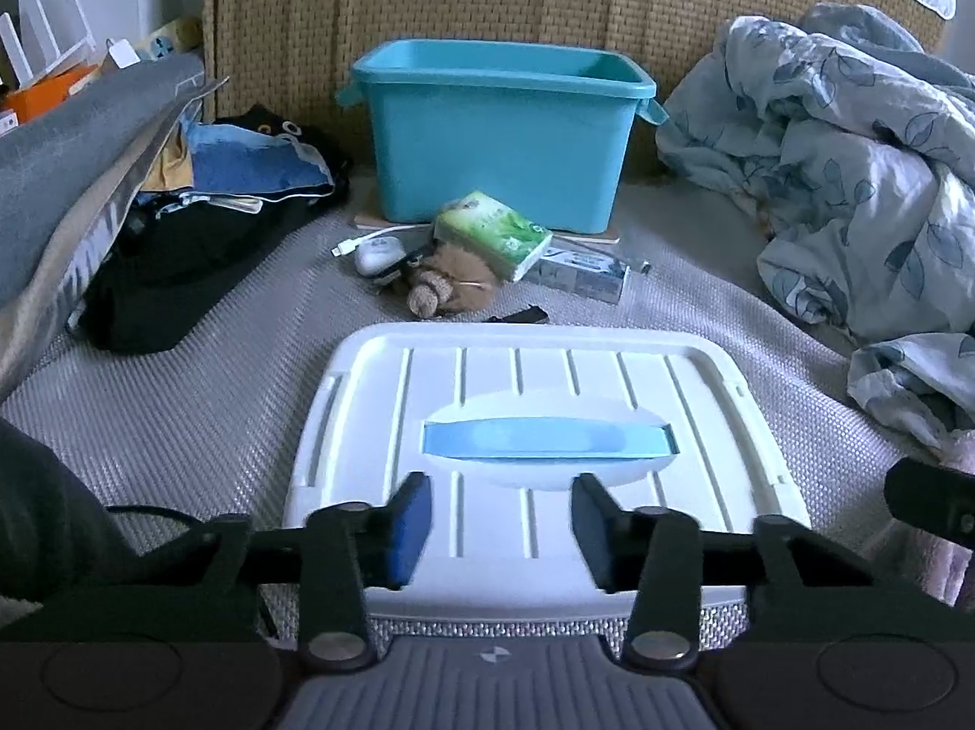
I need to know which is nearer the camera, the open teal bin or the white box lid. white box lid
Work out how long the green tissue pack located at (493, 232) is. Measure in m. Digits only. 0.081
Which sits further from the lens, the blue handle or the silver pack located at (582, 273)? silver pack
What distance separates the white charger from the camera (m)? Digits only. 0.435
